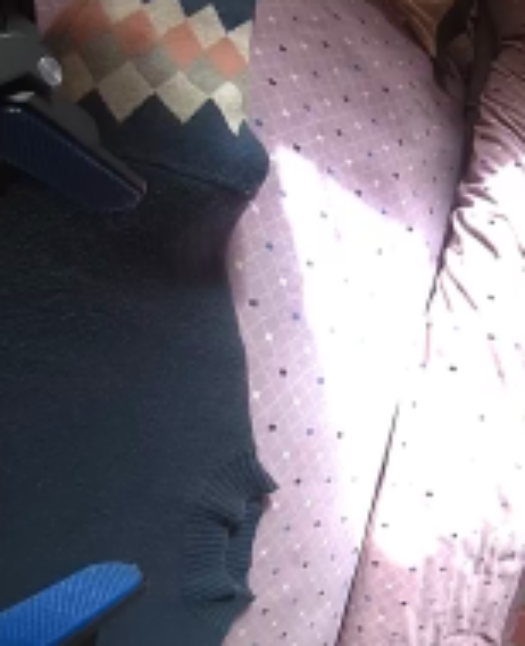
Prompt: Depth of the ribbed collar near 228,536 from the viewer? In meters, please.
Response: ~0.360m

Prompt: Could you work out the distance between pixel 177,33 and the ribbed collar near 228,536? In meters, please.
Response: ~0.439m

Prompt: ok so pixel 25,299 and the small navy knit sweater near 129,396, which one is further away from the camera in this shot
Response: the small navy knit sweater near 129,396

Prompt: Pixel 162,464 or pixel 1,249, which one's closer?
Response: pixel 1,249

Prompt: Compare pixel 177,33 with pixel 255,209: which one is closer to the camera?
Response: pixel 177,33

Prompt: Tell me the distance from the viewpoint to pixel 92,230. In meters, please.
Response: ~0.261m

